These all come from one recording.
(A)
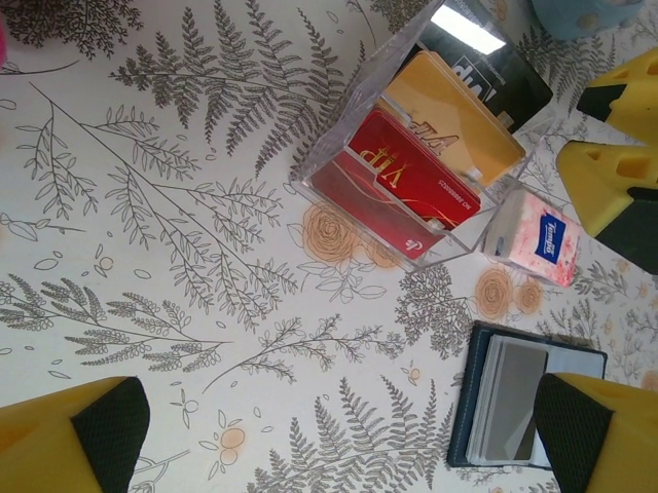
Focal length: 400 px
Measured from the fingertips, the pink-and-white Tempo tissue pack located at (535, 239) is 9.6 inches away.
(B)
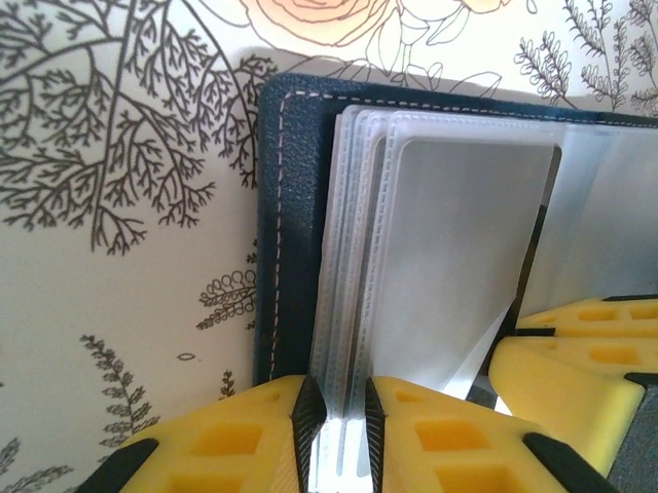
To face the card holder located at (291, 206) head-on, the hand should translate 0.4 inches to the left and 1.8 inches up.
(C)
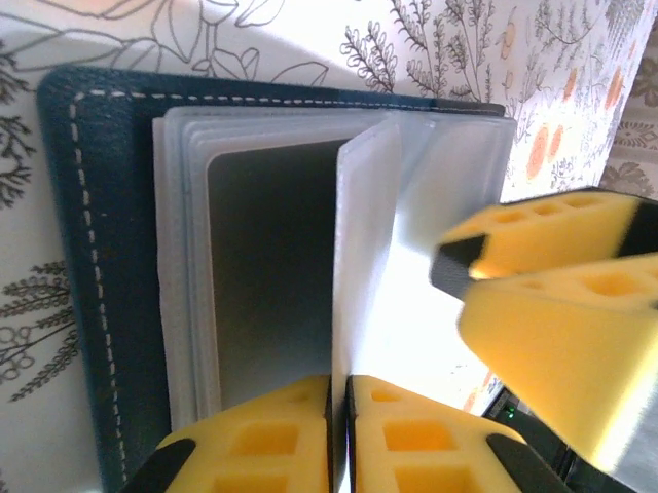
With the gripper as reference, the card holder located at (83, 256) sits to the left.
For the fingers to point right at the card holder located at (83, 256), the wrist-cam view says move up.
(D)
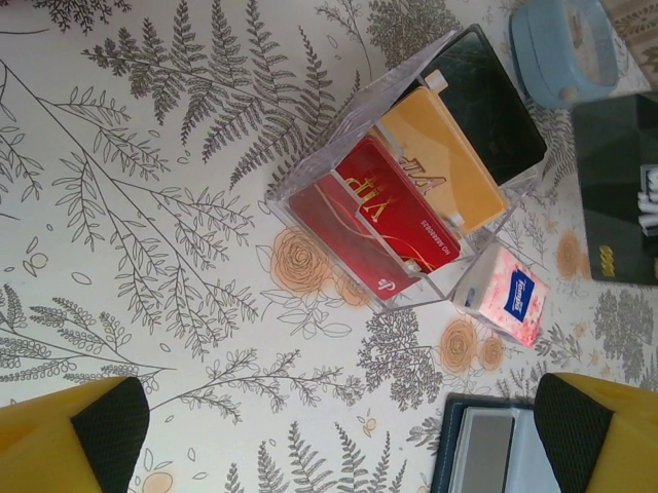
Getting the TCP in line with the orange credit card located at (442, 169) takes 2.2 inches to the right and 0.6 inches up.
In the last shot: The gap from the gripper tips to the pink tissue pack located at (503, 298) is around 8.7 inches.
